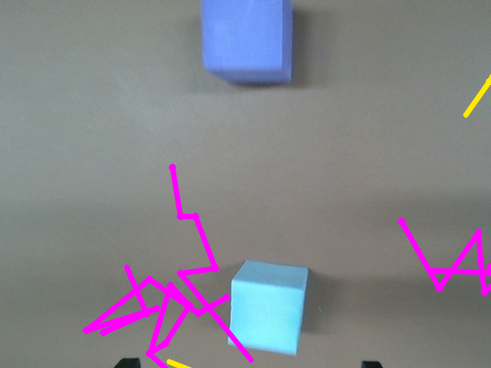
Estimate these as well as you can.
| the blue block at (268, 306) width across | 2.4 inches |
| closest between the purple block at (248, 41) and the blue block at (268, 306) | The purple block |
